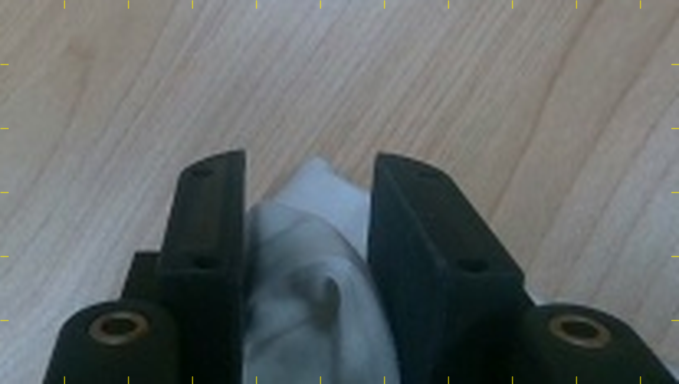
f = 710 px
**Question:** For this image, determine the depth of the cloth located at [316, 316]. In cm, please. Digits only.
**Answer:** 10.3

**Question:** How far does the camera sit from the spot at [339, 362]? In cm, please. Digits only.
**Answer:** 9.9

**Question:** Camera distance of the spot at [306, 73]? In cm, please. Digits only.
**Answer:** 16.5

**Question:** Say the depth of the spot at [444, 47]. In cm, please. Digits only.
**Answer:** 16.6

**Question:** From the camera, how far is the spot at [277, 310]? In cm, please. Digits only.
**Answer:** 10.7

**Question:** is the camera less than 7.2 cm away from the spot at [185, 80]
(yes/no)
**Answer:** no

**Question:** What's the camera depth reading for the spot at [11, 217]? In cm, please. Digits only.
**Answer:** 16.0

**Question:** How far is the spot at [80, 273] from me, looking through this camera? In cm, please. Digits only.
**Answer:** 15.6

